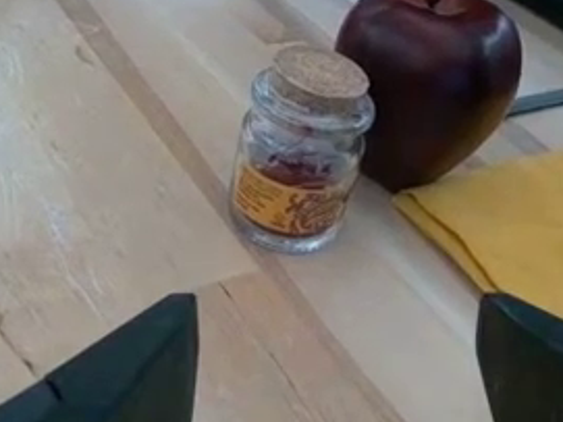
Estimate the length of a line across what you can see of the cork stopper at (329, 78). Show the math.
Actual span ≈ 2.8 cm
Edges: (281, 78), (366, 78)
Apparent span = 366 − 281 = 85 px
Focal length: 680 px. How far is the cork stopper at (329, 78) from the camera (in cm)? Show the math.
Distance from the camera = focal length × actual span ÷ apparent span = 680 × 2.8 ÷ 85 = 22.4 cm
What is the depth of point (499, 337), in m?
0.099
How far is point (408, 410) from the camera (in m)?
0.188
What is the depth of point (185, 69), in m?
0.309
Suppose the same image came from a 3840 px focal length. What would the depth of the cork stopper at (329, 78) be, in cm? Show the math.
Distance from the camera = focal length × actual span ÷ apparent span = 3840 × 2.8 ÷ 85 = 126.5 cm
